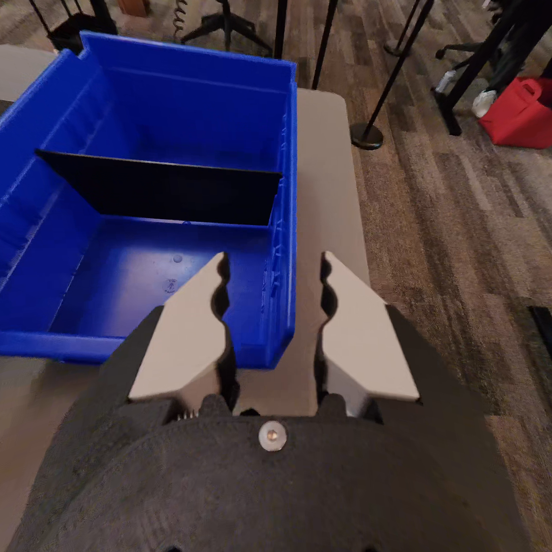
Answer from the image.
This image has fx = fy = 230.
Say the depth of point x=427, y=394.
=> About 0.062 m
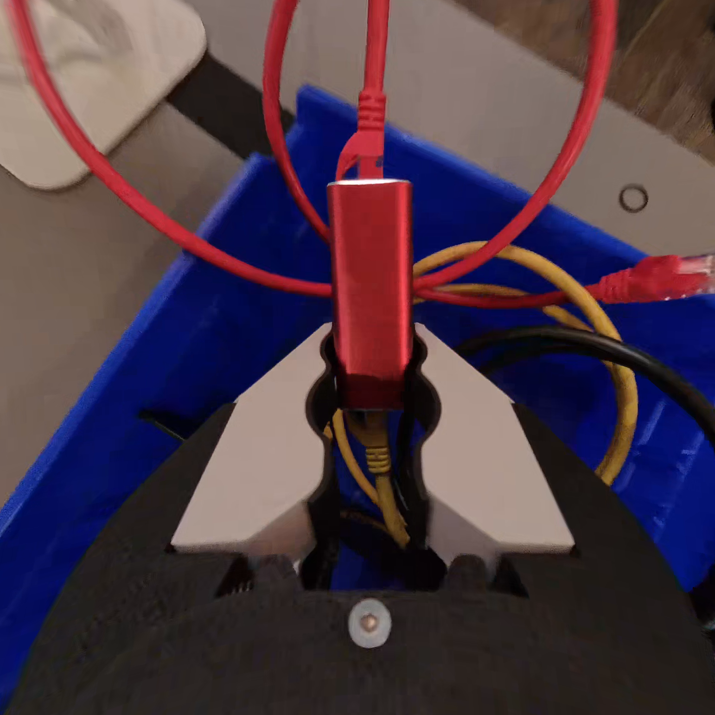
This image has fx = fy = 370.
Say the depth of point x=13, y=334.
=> About 0.249 m
